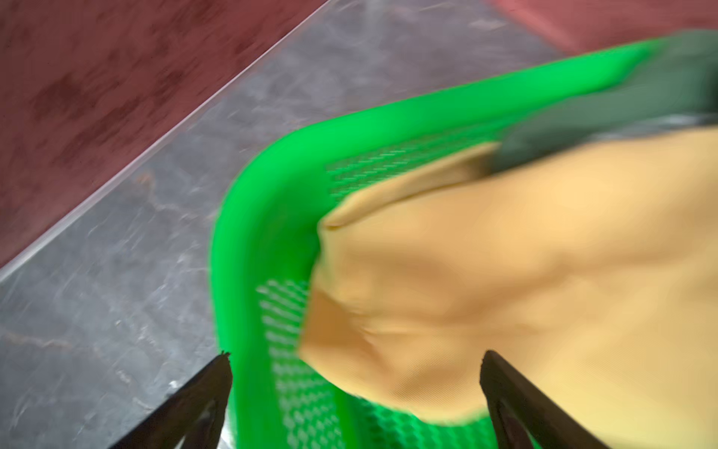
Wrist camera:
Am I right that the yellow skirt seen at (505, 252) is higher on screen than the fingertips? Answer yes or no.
yes
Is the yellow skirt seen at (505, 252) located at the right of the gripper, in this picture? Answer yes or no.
yes
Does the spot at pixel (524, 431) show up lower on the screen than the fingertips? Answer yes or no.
yes
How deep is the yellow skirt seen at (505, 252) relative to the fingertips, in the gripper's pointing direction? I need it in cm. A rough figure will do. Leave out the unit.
7
